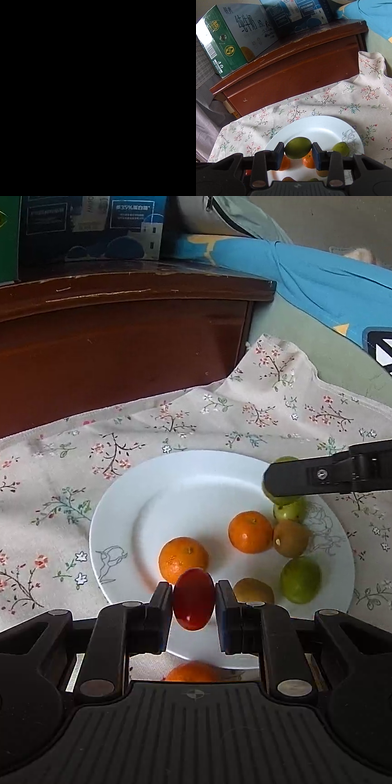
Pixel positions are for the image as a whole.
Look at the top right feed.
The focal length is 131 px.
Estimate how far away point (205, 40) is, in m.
0.25
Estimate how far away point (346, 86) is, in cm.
32.4
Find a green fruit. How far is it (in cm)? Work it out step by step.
Position in the image: (298, 150)
Edges: (286, 155), (309, 140)
Size in the image = sqrt((309 - 286)^2 + (155 - 140)^2) = 27 px
Actual size ≈ 3.0 cm
Distance from the camera = focal length * actual size / size in the image = 131 * 3.0 / 27 = 14.6 cm
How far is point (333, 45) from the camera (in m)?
0.28
